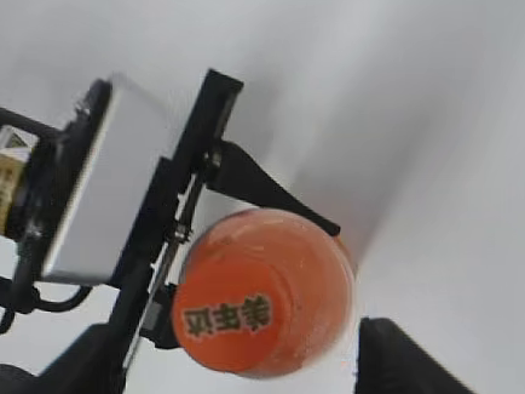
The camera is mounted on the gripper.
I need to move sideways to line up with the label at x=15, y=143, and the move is 0.092 m to the left.
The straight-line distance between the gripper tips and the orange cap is 0.024 m.
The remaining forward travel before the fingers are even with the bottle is 0.028 m.
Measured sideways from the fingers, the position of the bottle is 0.007 m to the right.
